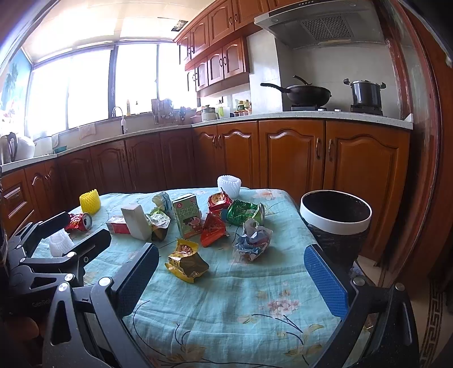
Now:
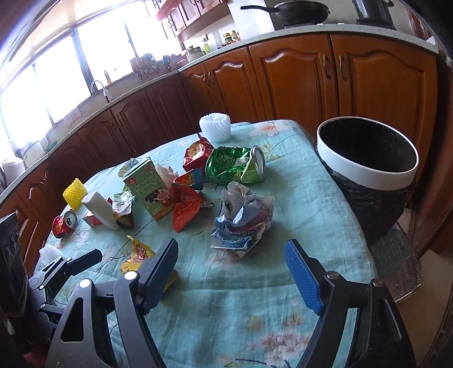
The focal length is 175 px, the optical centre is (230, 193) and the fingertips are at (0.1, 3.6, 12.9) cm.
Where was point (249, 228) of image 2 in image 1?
[258, 244]
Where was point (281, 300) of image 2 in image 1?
[277, 283]
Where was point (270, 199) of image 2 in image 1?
[270, 231]
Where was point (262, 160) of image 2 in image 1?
[263, 213]
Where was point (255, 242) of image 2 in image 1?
[261, 251]
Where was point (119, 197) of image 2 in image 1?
[150, 216]
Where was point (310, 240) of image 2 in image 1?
[292, 255]
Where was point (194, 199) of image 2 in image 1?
[220, 227]
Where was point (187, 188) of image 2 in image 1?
[217, 219]
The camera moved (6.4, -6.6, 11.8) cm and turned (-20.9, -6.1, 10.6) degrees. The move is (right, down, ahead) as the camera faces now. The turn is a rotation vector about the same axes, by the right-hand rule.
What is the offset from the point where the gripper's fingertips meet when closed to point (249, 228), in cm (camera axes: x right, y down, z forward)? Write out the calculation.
Match in image 1: (258, 244)
Lens distortion: small
With the camera's turn undone = (258, 244) rotated by (20.9, 6.1, -10.6) degrees = (279, 172)
Disparity in y = 172 - 228 = -56 px
Pixels from centre = 172 - 193 = -21 px
Depth = (focal length * move down - pixels from centre * move ahead) / disparity = (175 * (-6.6) - (-21) * 11.8) / (-56) = (-1155 - (-247.8)) / (-56) = -907.2 / (-56) = 16.2 cm
Right of the camera = (x - centre x) * depth / focal length = (249 - 230) * 16.2 / 175 = 1.8 cm
Down from the camera = (y - centre y) * depth / focal length = (228 - 193) * 16.2 / 175 = 3.2 cm
Offset = (right, down, depth) - fingertips = (1.8, 3.2, 16.2) - (0.1, 3.6, 12.9) = (1.7, -0.4, 3.3) cm
Between the fingers? no
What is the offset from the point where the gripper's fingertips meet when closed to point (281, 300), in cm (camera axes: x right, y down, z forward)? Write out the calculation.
Match in image 1: (277, 283)
Lens distortion: significant, but it mostly cancels in the depth
With the camera's turn undone = (277, 283) rotated by (20.9, 6.1, -10.6) degrees = (301, 204)
Disparity in y = 204 - 300 = -96 px
Pixels from centre = 204 - 193 = 11 px
Depth = (focal length * move down - pixels from centre * move ahead) / disparity = (175 * (-6.6) - 11 * 11.8) / (-96) = (-1155 - 129.8) / (-96) = -1284.8 / (-96) = 13.4 cm
Right of the camera ~ 4.7 cm
Down from the camera ~ 9.9 cm
Offset = (right, down, depth) - fingertips = (4.7, 9.9, 13.4) - (0.1, 3.6, 12.9) = (4.6, 6.3, 0.5) cm
Between the fingers? no
